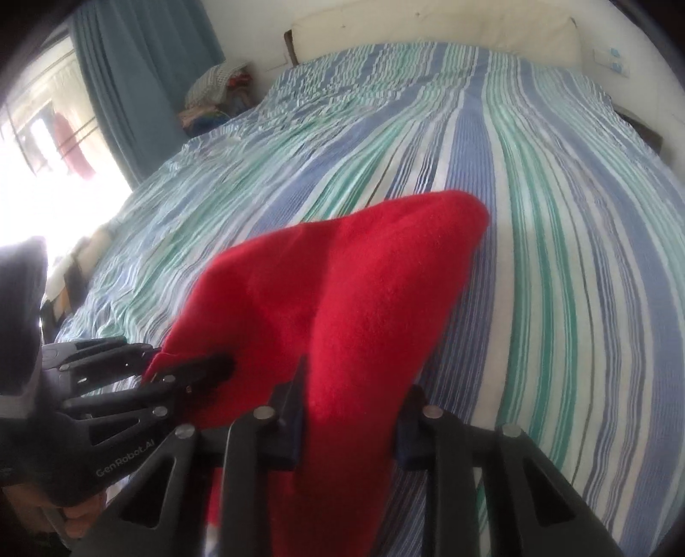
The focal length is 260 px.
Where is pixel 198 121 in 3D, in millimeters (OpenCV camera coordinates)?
(-1041, -1215, 1370)

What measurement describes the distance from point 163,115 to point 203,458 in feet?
6.61

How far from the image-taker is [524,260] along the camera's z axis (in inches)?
6.17

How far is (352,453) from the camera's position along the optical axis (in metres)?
0.08

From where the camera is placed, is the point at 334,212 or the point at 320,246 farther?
the point at 334,212

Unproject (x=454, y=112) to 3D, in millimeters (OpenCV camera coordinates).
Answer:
(218, -360, 403)

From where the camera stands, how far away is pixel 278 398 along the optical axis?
0.09m

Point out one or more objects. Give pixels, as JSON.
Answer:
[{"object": "blue curtain", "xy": [141, 72]}, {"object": "pale headboard", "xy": [428, 30]}]

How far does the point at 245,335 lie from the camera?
0.503 ft

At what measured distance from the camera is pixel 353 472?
0.243 feet

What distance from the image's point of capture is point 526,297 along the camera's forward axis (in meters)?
0.14

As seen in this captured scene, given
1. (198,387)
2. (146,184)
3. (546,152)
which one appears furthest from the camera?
(146,184)

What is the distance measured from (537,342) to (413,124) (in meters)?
0.40

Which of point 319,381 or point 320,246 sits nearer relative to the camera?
point 319,381

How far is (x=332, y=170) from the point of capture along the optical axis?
30.7cm

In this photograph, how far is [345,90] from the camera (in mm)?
771

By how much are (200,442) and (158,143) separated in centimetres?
193.1

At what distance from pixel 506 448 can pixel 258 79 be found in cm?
230.7
